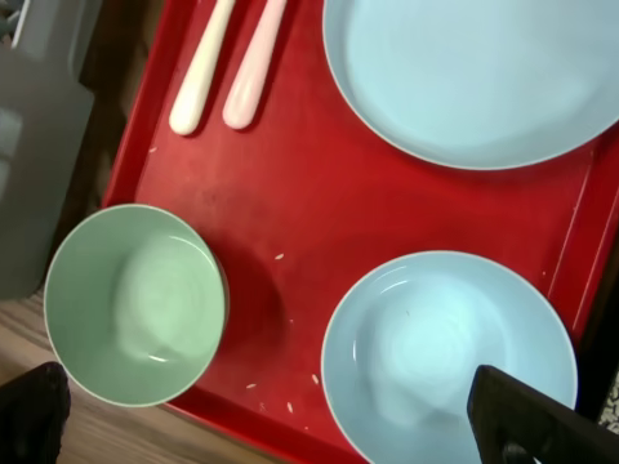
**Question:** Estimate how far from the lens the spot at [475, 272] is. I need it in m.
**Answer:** 0.234 m

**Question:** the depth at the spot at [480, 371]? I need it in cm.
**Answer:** 9.5 cm

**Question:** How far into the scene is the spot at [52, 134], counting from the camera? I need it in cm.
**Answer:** 27.1 cm

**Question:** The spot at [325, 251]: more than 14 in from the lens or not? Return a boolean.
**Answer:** false

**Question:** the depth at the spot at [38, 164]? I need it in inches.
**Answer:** 10.6 in

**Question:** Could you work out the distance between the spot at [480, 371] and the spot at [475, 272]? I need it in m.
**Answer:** 0.148 m

